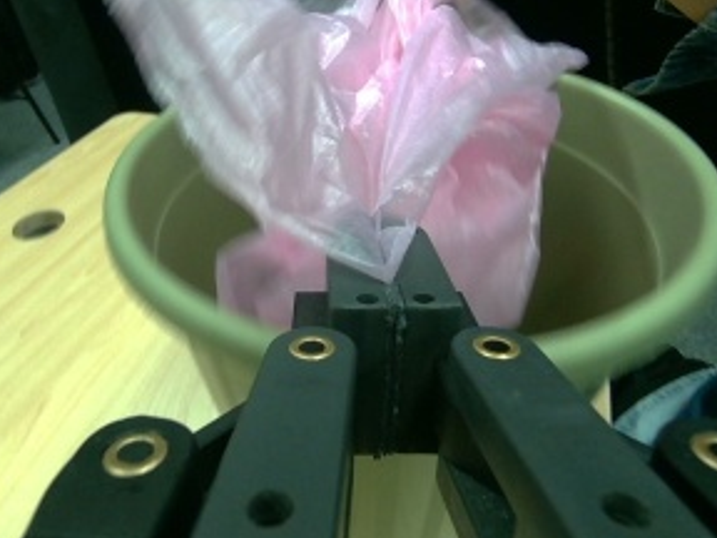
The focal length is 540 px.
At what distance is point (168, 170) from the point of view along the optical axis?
226 mm

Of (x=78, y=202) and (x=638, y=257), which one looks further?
(x=78, y=202)

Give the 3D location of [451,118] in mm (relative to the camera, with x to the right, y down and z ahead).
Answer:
(25, -40, 144)

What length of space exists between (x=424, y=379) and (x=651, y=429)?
35.7cm

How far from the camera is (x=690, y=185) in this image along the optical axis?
0.192 metres

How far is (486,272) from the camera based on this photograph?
169 mm

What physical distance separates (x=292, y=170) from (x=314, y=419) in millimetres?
85

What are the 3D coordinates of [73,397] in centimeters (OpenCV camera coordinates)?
(-19.4, 8.7, 35.7)

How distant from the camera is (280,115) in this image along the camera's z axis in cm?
14.0

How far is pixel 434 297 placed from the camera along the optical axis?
90 mm

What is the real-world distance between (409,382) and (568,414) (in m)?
0.031

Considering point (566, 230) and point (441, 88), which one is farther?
point (566, 230)

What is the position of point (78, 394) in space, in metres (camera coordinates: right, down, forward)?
(-0.191, 0.086, 0.360)

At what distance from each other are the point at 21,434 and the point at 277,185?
308 millimetres

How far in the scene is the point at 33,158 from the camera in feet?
6.364

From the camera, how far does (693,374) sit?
41.9 cm

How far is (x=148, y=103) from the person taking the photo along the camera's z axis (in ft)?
5.279

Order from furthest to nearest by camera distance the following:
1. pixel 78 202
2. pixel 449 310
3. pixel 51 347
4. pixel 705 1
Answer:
pixel 78 202 > pixel 51 347 > pixel 705 1 > pixel 449 310

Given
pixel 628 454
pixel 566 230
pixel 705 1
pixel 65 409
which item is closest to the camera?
pixel 628 454

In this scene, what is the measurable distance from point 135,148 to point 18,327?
28.1 cm

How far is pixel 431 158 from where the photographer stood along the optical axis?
0.136m

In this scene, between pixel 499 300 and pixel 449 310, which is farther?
pixel 499 300

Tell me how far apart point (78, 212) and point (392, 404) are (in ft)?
1.733
